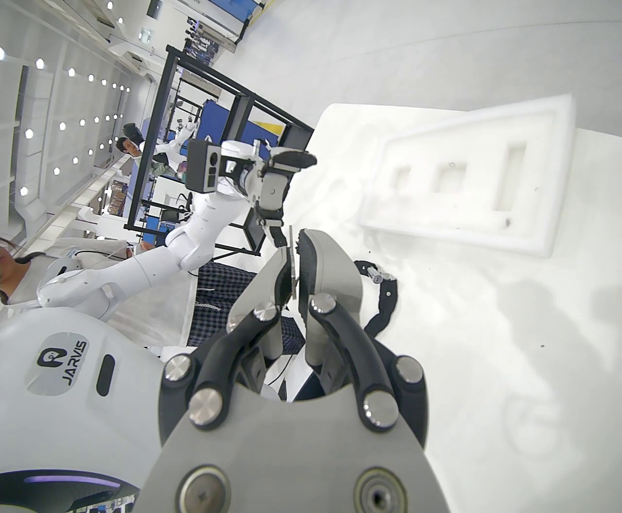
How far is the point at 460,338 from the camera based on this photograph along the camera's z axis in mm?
333

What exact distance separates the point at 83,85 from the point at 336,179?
670.2 cm

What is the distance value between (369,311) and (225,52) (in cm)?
647.5

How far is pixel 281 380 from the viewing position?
1.04 metres

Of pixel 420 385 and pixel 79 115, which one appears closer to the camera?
pixel 420 385

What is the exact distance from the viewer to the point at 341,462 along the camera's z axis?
0.05 metres

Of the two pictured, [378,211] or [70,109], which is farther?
[70,109]

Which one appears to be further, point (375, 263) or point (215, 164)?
point (375, 263)

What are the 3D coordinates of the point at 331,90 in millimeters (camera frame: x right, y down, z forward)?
(240, -1235, 1817)

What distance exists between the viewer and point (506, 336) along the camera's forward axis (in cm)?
28.9

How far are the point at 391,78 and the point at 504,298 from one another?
1538mm

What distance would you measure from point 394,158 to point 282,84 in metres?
2.71

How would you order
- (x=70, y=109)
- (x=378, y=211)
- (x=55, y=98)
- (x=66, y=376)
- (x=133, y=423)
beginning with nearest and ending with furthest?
1. (x=66, y=376)
2. (x=133, y=423)
3. (x=378, y=211)
4. (x=55, y=98)
5. (x=70, y=109)

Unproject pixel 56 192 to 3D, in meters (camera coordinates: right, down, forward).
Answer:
(-5.167, -1.091, 4.594)

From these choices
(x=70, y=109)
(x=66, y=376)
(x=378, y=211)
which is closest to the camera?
(x=66, y=376)

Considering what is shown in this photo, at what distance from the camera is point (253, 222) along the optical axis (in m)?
1.39

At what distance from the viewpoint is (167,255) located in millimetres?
580

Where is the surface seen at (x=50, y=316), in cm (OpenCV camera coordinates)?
(-40.5, 11.7, 34.8)

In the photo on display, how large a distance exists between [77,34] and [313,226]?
6499mm

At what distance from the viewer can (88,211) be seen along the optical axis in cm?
480.0

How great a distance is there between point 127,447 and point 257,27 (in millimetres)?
5616

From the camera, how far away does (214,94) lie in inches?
154.41

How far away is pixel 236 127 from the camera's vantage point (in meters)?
1.01
